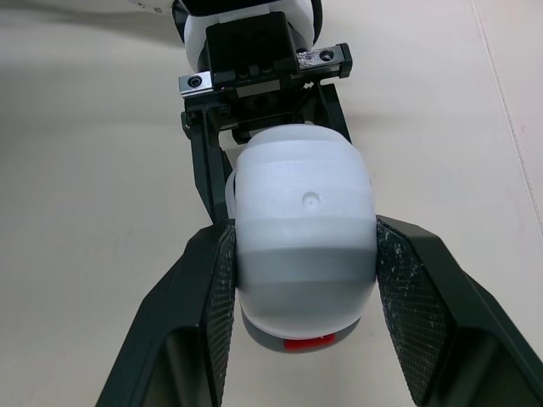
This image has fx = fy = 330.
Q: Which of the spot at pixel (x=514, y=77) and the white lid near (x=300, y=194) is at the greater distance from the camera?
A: spot at pixel (x=514, y=77)
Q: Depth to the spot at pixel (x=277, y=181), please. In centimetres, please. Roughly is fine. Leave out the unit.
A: 9
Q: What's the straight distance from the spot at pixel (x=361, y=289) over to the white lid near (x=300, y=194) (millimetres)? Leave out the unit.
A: 30
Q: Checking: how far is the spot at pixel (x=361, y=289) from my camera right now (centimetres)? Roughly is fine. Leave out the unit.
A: 9
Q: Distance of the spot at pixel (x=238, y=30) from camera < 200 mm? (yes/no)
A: yes
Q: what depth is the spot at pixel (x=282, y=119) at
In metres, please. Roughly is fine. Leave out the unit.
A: 0.17
